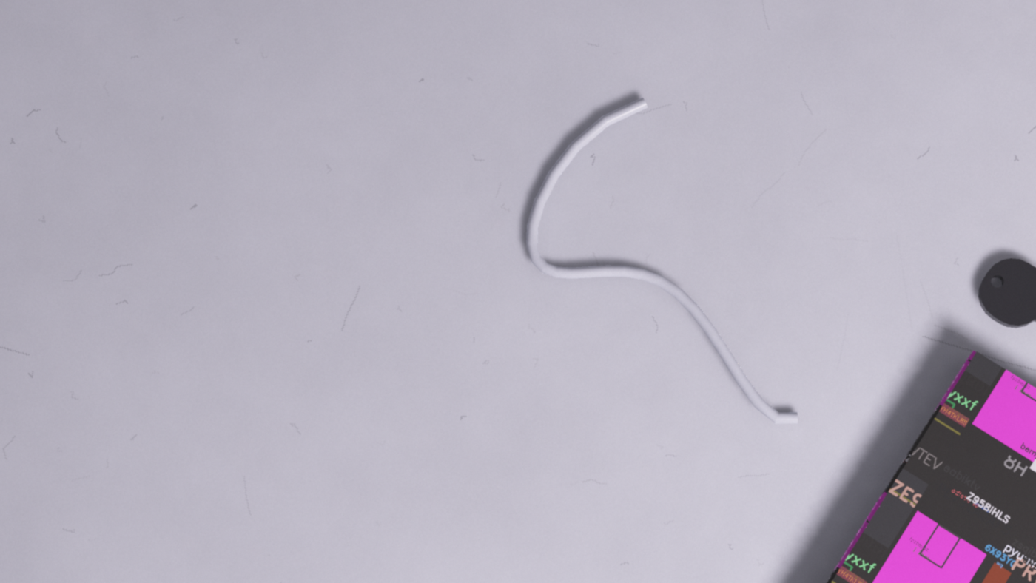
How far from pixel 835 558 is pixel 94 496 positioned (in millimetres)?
230

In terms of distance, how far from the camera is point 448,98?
870 millimetres

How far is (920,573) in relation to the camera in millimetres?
821

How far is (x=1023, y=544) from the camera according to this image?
82.2cm

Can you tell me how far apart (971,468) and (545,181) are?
160 millimetres

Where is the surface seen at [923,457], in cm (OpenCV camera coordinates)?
(12.3, 5.1, 82.8)

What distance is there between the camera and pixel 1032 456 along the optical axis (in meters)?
0.828

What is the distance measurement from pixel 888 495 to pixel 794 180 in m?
0.106

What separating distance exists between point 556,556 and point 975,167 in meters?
0.182

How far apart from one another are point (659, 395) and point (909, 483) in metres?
0.082

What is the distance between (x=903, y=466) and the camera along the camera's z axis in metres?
0.829

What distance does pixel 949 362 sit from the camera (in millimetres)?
849

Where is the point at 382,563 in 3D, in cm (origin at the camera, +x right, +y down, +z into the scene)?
(-4.2, 8.4, 83.9)

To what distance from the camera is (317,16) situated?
87.7 cm

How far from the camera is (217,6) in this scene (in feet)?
2.881

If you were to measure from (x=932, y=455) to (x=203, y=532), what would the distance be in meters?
0.225

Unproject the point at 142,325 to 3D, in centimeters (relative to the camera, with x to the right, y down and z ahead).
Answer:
(-11.8, 1.1, 85.6)

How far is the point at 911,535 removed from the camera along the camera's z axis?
823 millimetres
